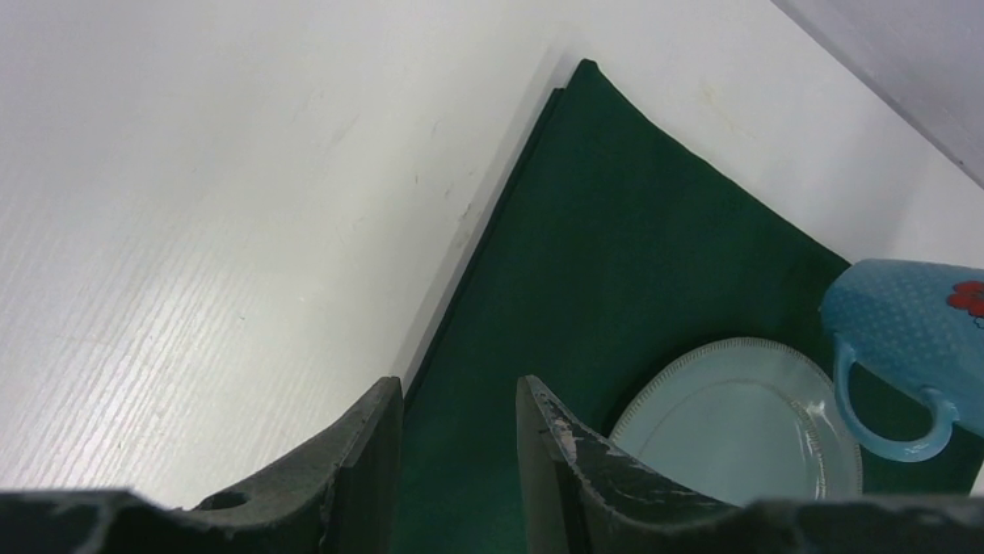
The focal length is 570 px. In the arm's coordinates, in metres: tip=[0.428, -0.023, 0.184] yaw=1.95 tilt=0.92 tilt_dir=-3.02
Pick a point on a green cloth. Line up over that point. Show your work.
Green cloth: pixel (639, 263)
Spot straight below the gripper: (364, 349)
Offset right in the picture ≈ 0.172 m
Offset up in the picture ≈ 0.050 m
Picture right, in the arm's axes = (cos(yaw), sin(yaw)) = (cos(1.95), sin(1.95)) = (-0.370, 0.929)
Picture up, in the arm's axes = (-sin(yaw), cos(yaw)) = (-0.929, -0.370)
Move = offset right · picture right + offset up · picture up = 0.172 · (-0.370, 0.929) + 0.050 · (-0.929, -0.370) = (-0.110, 0.141) m
New position = tip + move = (0.428, -0.023) + (-0.110, 0.141) = (0.318, 0.118) m
Distance to move = √((-0.110)² + 0.141²) = 0.179 m
Lined up to begin with (within 0.02 m)? 0.179 ≥ 0.02, so no
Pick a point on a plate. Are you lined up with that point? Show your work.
Plate: pixel (732, 423)
Spot straight below the gripper: (364, 349)
Offset right in the picture ≈ 0.240 m
Offset up in the picture ≈ -0.056 m
Picture right, in the arm's axes = (cos(yaw), sin(yaw)) = (cos(1.95), sin(1.95)) = (-0.370, 0.929)
Picture up, in the arm's axes = (-sin(yaw), cos(yaw)) = (-0.929, -0.370)
Move = offset right · picture right + offset up · picture up = 0.240 · (-0.370, 0.929) + (-0.056) · (-0.929, -0.370) = (-0.037, 0.244) m
New position = tip + move = (0.428, -0.023) + (-0.037, 0.244) = (0.391, 0.221) m
Distance to move = √((-0.037)² + 0.244²) = 0.247 m
Lined up (within 0.02 m)? 0.247 ≥ 0.02, so no
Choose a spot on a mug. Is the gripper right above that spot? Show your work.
Mug: pixel (917, 315)
Spot straight below the gripper: (364, 349)
Offset right in the picture ≈ 0.266 m
Offset up in the picture ≈ 0.016 m
Picture right, in the arm's axes = (cos(yaw), sin(yaw)) = (cos(1.95), sin(1.95)) = (-0.370, 0.929)
Picture up, in the arm's axes = (-sin(yaw), cos(yaw)) = (-0.929, -0.370)
Move = offset right · picture right + offset up · picture up = 0.266 · (-0.370, 0.929) + 0.016 · (-0.929, -0.370) = (-0.113, 0.241) m
New position = tip + move = (0.428, -0.023) + (-0.113, 0.241) = (0.315, 0.218) m
Distance to move = √((-0.113)² + 0.241²) = 0.266 m
Lined up (within 0.02 m)? 0.266 ≥ 0.02, so no
